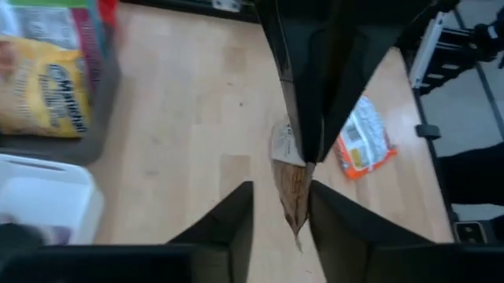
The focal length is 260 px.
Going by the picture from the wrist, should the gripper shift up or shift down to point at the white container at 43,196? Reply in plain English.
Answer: I'd say down.
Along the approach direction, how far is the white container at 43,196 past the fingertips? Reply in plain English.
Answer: About 7.3 inches.
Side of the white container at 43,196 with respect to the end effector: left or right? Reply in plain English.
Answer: I'd say left.
